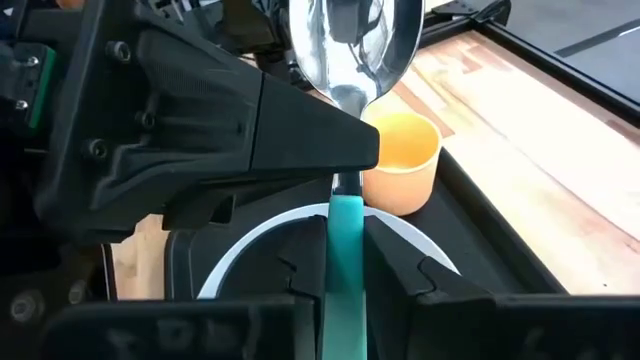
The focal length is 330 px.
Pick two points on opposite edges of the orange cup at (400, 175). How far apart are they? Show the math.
Real size ~ 11.2 cm
Edge pixels: (397, 215), (406, 113)
Apparent size = sqrt((406 - 397)**2 + (215 - 113)**2) = 102 px
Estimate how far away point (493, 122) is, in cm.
44.0
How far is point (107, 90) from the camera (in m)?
0.08
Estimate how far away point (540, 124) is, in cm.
42.5
